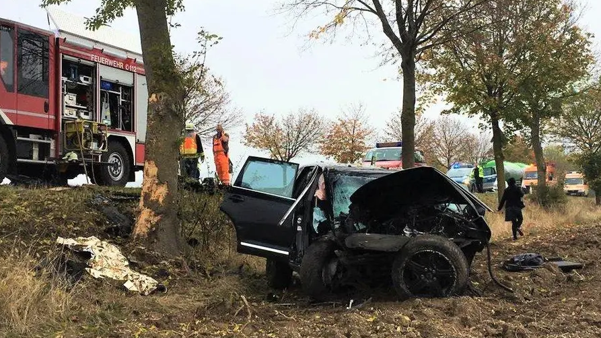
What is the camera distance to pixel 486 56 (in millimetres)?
19714

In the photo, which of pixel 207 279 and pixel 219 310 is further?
pixel 207 279

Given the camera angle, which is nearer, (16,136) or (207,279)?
(207,279)

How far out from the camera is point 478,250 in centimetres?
749

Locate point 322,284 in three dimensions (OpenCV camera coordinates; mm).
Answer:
(237, 1258, 7190)

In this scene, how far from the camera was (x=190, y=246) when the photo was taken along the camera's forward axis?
1020cm

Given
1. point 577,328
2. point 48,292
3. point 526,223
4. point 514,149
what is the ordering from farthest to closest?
1. point 514,149
2. point 526,223
3. point 48,292
4. point 577,328

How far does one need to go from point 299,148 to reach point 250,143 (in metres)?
3.54

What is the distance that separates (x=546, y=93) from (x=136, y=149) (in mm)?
12321

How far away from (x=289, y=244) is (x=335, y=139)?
39.6 metres

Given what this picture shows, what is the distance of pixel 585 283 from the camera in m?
7.93

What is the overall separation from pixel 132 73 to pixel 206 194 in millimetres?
6059

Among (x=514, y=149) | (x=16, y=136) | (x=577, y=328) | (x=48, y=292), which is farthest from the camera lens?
(x=514, y=149)

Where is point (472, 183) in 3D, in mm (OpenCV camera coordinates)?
(8677, 727, 33531)

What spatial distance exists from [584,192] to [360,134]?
15812mm

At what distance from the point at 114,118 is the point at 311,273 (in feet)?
30.5

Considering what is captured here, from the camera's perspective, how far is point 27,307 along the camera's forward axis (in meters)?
6.19

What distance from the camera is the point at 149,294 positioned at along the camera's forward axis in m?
7.83

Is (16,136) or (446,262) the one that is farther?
(16,136)

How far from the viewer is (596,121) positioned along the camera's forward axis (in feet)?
117

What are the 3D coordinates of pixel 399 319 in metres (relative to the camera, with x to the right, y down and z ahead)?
(0.84, 1.29, 5.68)

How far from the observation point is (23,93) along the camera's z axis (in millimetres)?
12199

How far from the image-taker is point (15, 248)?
7595 mm
